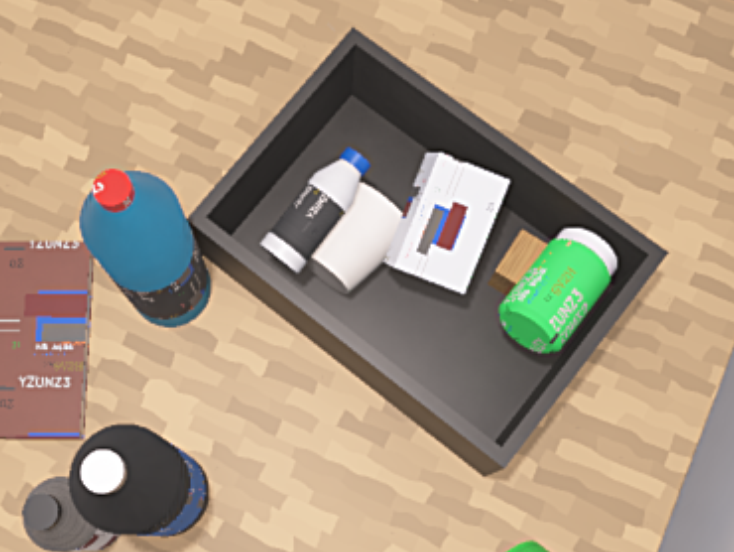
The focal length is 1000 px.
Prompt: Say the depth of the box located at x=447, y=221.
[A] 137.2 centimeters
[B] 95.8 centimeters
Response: [B]

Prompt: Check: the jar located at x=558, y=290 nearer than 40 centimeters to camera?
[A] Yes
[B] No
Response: [B]

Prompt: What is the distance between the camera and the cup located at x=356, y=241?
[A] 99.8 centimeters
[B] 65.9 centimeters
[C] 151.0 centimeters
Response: [A]

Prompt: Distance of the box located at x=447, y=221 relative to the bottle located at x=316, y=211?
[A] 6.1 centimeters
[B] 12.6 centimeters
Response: [B]

